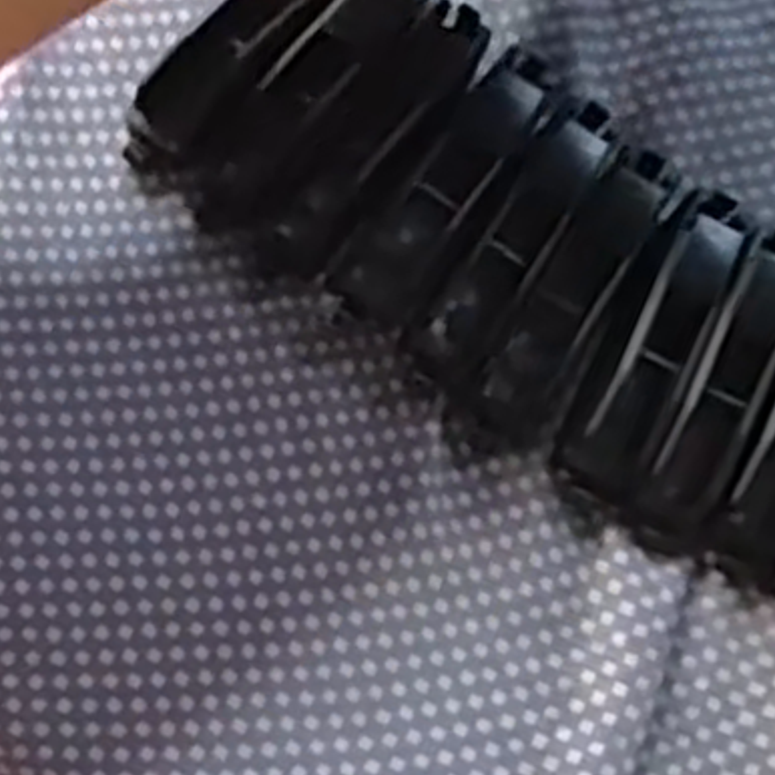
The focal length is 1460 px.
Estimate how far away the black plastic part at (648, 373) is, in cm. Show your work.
Endpoints: (720, 195), (584, 494)
Real size: about 7.2 cm
Apparent size = sqrt((720 - 584)^2 + (494 - 195)^2) = 328 px
Depth = focal length * real size / apparent size = 1460 * 7.2 / 328 = 32.0 cm
